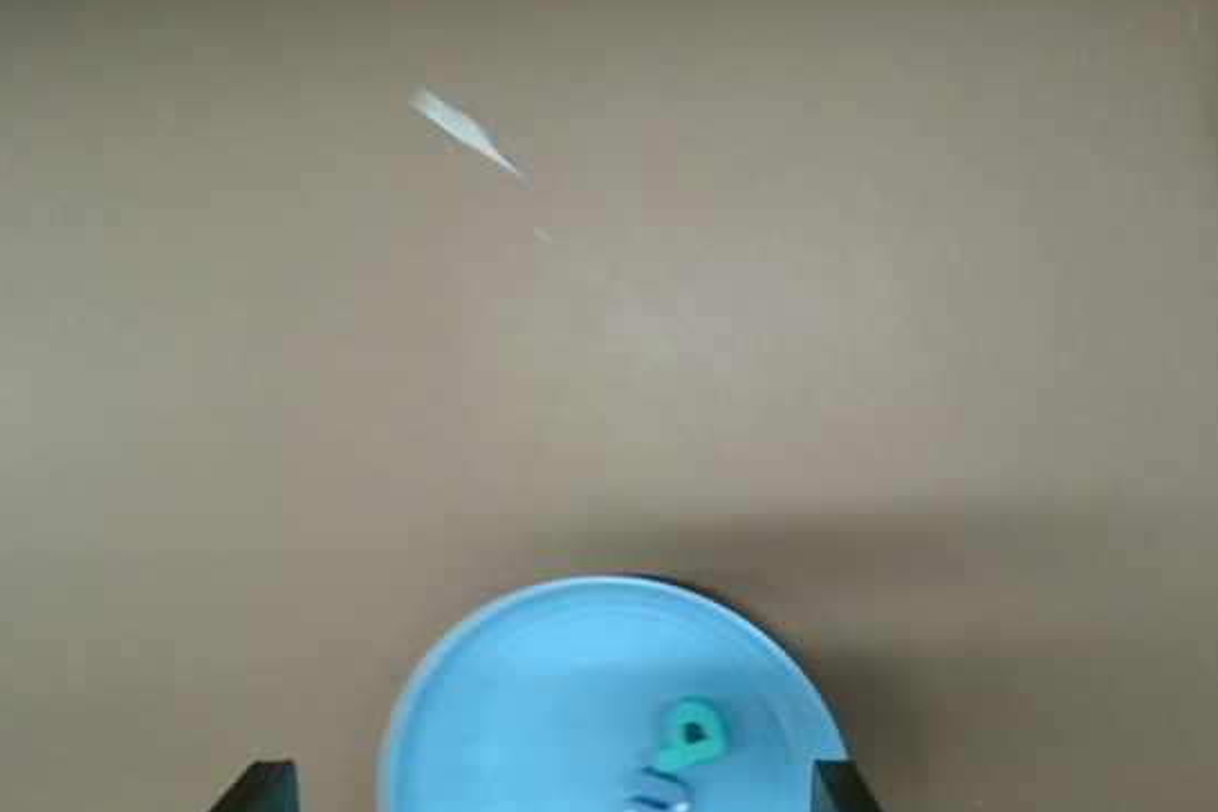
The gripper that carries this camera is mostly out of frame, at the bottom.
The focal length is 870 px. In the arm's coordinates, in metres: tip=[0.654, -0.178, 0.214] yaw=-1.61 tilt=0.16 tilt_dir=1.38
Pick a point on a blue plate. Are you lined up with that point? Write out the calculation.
Blue plate: pixel (528, 723)
Where the gripper would land: (669, 564)
Gap right in the picture ~ -0.061 m
Gap up in the picture ~ -0.068 m
Picture right, in the arm's axes = (cos(yaw), sin(yaw)) = (cos(-1.61), sin(-1.61)) = (-0.039, -0.999)
Picture up, in the arm's axes = (-sin(yaw), cos(yaw)) = (0.999, -0.039)
Move = gap right * picture right + gap up * picture up = -0.061 * (-0.039, -0.999) + (-0.068) * (0.999, -0.039) = (-0.066, 0.064) m
Target = tip + move = (0.654, -0.178) + (-0.066, 0.064) = (0.588, -0.114) m
Length of the move = sqrt((-0.066)**2 + 0.064**2) = 0.092 m
Lined up (within 0.02 m)? 0.092 >= 0.02, so no
